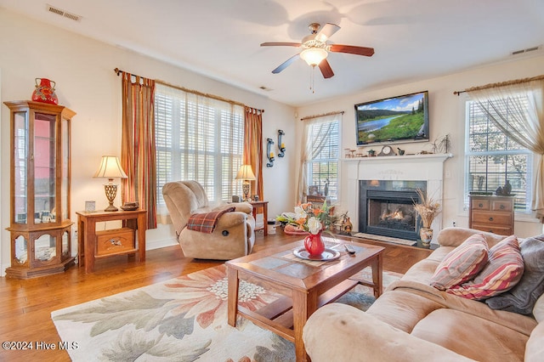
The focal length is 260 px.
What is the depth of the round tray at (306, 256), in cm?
206.0
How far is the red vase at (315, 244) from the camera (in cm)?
204.3
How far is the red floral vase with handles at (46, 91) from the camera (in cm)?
284.2
